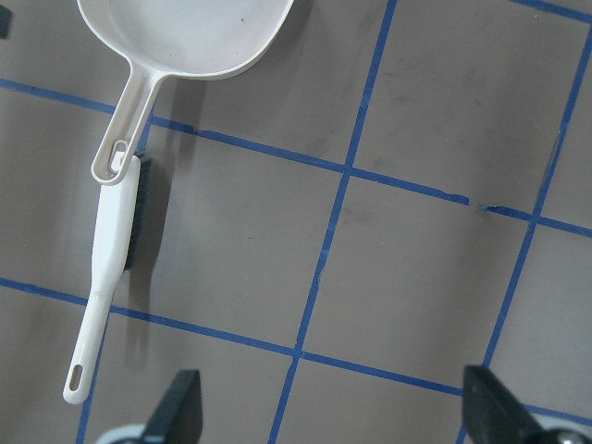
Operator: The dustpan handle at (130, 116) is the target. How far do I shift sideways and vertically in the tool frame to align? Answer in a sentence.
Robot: To line the gripper up with the dustpan handle at (130, 116) in its own frame, it should move 18.2 centimetres to the left and 13.4 centimetres up.
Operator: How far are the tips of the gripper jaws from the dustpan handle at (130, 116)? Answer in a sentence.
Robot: The dustpan handle at (130, 116) is located 36.8 centimetres from the end effector's fingertips.
